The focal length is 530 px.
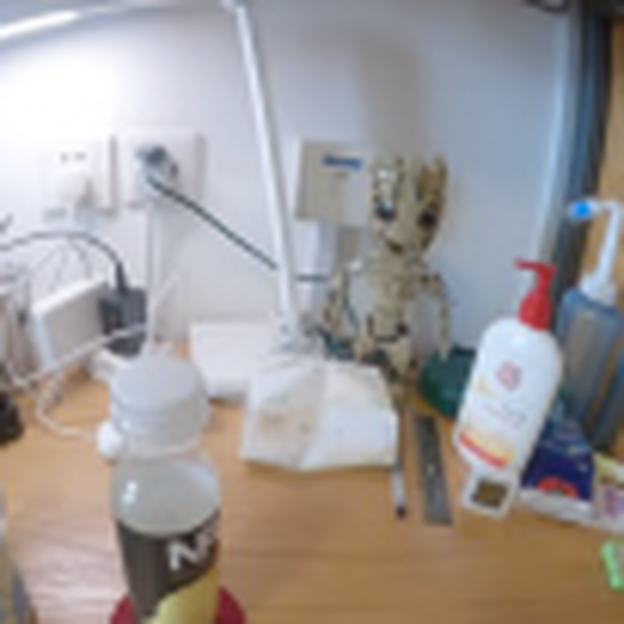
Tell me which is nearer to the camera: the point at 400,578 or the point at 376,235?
the point at 400,578

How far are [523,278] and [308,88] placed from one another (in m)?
0.190

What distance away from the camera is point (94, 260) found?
0.320m

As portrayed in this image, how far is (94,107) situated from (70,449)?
0.667 ft

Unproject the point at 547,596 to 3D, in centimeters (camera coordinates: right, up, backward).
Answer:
(10.6, -11.0, -18.7)

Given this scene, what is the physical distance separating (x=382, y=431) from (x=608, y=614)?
0.138m

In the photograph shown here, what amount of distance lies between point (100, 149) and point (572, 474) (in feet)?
1.042

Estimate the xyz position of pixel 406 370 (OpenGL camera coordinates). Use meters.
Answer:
(0.053, -0.030, -0.293)

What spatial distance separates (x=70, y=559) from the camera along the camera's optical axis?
0.580 feet

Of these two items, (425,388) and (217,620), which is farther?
(425,388)

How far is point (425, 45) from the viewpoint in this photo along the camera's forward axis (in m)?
0.298

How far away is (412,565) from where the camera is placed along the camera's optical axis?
0.647 ft

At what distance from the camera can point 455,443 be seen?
0.272m

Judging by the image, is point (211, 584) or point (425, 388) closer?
point (211, 584)

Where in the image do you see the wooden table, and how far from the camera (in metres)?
(443, 620), 0.173 metres

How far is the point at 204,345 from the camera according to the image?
0.321 m

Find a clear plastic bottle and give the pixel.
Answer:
(162, 486)

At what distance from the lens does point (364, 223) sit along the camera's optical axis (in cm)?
30.9

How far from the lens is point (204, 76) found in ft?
0.960
